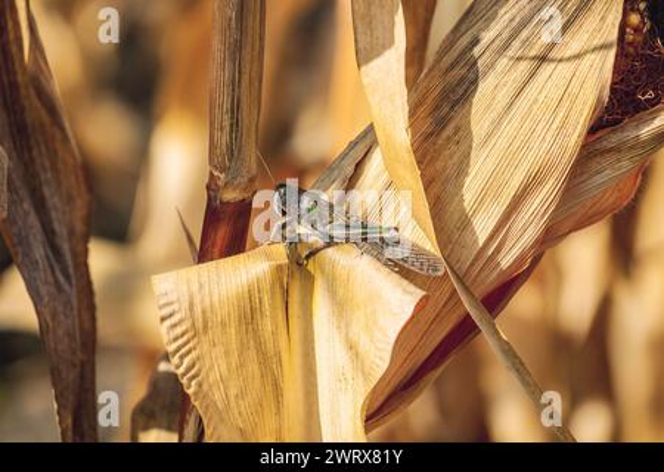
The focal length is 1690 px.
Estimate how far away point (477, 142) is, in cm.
51.8
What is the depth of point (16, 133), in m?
0.579
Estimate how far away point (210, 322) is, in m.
0.487
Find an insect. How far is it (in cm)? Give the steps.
Pixel: (343, 230)
Opposite edges: (275, 208), (443, 267)
Size in pixels = sqrt((443 - 275)**2 + (267 - 208)**2) = 178 px
True size ~ 5.3 cm
Depth = focal length * true size / size in pixels = 1690 * 5.3 / 178 = 50.3 cm
